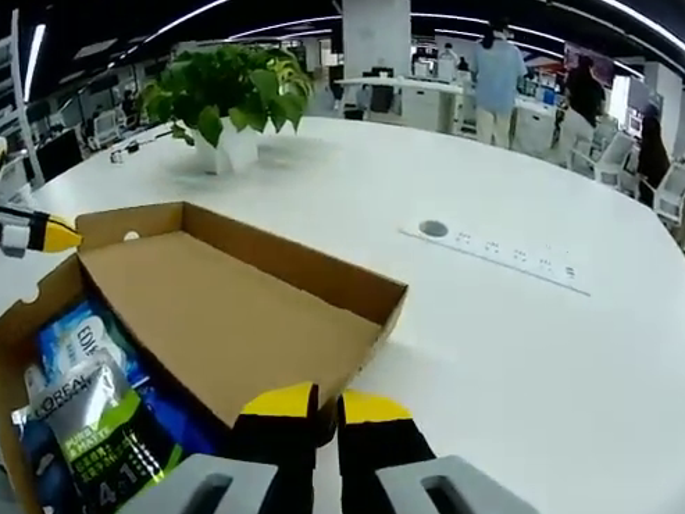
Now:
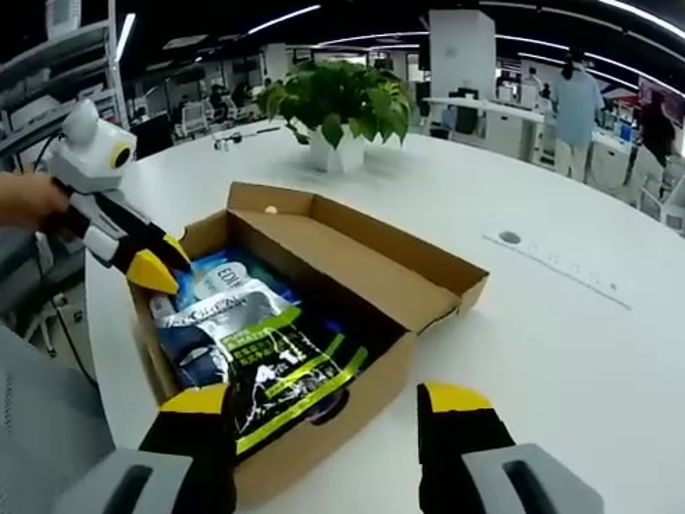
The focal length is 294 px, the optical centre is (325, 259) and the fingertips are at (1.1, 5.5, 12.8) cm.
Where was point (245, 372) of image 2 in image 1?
[90, 492]
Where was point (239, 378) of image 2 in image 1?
[85, 499]
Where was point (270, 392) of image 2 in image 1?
out of view
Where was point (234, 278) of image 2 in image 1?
[90, 341]
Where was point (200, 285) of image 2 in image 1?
[63, 352]
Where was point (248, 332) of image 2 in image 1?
[88, 433]
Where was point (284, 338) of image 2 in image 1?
[122, 442]
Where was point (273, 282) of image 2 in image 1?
[125, 346]
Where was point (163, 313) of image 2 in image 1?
[34, 390]
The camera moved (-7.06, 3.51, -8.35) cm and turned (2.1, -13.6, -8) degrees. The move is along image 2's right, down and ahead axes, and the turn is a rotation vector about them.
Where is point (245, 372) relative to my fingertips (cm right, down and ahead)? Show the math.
Same point in image 1: (90, 492)
Lens distortion: too large to triangulate
Depth by eye ≈ 18.9 cm
Right of the camera ≈ -5.6 cm
Down from the camera ≈ 8.0 cm
From the fingertips = (right, down, depth) − fingertips = (-5.6, 8.0, 18.9) − (1.1, 5.5, 12.8) = (-6.7, 2.5, 6.1) cm
Would the fingertips close on that exact spot? no
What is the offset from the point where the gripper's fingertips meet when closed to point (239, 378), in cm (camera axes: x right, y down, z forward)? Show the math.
Same point in image 1: (85, 499)
Lens distortion: too large to triangulate
Depth by eye ≈ 18.4 cm
Right of the camera ≈ -5.9 cm
Down from the camera ≈ 8.2 cm
From the fingertips = (right, down, depth) − fingertips = (-5.9, 8.2, 18.4) − (1.1, 5.5, 12.8) = (-7.0, 2.7, 5.6) cm
Would the fingertips close on that exact spot? no
